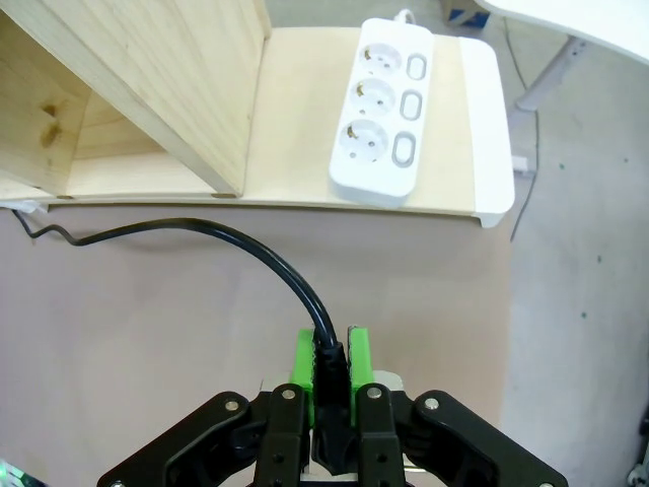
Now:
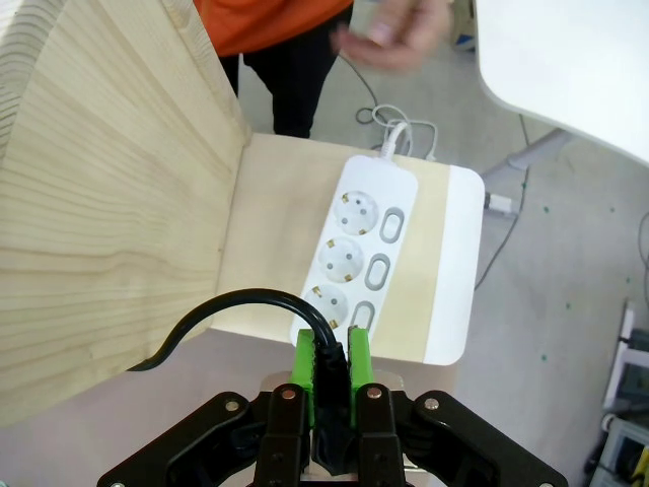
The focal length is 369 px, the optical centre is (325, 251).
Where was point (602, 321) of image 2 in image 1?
[635, 272]
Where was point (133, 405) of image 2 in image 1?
[155, 330]
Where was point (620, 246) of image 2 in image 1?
[639, 195]
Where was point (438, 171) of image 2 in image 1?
[450, 46]
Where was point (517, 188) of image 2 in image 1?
[531, 147]
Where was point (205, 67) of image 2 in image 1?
out of view
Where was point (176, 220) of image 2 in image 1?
[212, 33]
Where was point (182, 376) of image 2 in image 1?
[210, 284]
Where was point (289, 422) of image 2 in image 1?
on the gripper
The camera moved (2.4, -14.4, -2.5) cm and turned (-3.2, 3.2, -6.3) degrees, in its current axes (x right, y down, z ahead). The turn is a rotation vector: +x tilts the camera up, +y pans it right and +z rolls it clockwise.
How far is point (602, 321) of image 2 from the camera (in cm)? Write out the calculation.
Same point in image 1: (635, 272)
Lens distortion: too large to triangulate
Depth by eye ~ 129.1 cm
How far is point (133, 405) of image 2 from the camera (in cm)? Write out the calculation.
Same point in image 1: (155, 330)
Lens distortion: too large to triangulate
Depth by eye ~ 38.2 cm
